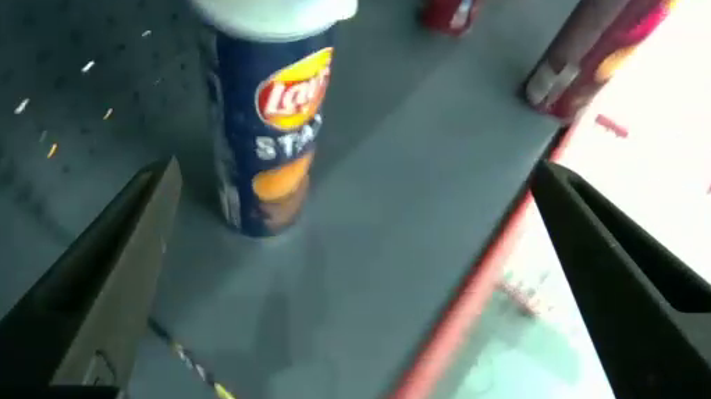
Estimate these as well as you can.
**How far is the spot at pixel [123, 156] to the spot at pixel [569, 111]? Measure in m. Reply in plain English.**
A straight line from the spot at pixel [123, 156] to the spot at pixel [569, 111] would be 0.426m long.

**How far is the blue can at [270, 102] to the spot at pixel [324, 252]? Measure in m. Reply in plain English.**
A straight line from the blue can at [270, 102] to the spot at pixel [324, 252] would be 0.170m long.

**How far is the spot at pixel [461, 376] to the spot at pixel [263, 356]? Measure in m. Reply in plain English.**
A straight line from the spot at pixel [461, 376] to the spot at pixel [263, 356] would be 0.152m long.

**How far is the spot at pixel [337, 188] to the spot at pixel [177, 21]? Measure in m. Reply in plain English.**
A straight line from the spot at pixel [337, 188] to the spot at pixel [177, 21] would be 0.189m long.

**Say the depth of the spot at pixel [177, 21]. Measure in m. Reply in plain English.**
From the viewpoint of this photo, the spot at pixel [177, 21] is 0.357m away.

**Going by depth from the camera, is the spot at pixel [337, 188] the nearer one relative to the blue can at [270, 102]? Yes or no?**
No.

